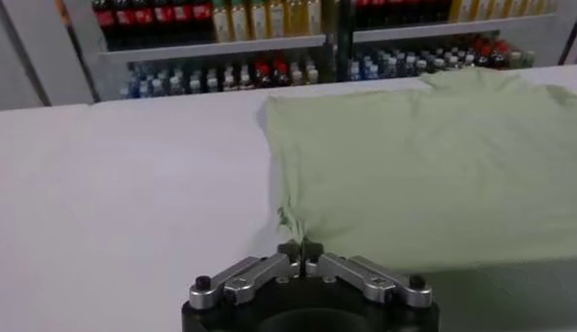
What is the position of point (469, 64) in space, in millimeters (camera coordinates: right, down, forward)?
(808, -454, 1440)

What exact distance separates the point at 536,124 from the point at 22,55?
2.34m

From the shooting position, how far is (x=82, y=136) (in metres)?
0.53

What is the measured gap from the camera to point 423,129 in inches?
19.75

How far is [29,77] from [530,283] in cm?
240.3

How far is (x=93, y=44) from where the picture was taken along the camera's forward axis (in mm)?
1201

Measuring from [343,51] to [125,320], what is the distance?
1.18 meters

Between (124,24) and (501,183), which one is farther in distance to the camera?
(124,24)

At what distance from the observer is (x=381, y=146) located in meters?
0.47

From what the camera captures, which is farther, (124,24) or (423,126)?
(124,24)

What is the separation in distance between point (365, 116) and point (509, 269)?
11.77 inches

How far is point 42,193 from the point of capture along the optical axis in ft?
1.36

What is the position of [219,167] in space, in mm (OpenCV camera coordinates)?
(-98, 3, 454)

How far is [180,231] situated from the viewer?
1.178ft

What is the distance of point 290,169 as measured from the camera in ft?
1.41

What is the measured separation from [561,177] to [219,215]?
42.2cm

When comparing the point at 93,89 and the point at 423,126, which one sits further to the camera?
the point at 93,89

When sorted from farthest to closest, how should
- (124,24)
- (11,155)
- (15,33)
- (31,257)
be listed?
(15,33), (124,24), (11,155), (31,257)

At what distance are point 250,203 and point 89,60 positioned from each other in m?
1.14

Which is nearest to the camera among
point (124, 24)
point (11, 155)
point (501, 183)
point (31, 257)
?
point (31, 257)

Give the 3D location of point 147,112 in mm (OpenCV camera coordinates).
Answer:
(-266, -101, 597)

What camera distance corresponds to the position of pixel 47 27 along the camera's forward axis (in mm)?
1709

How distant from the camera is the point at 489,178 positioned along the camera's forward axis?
404mm
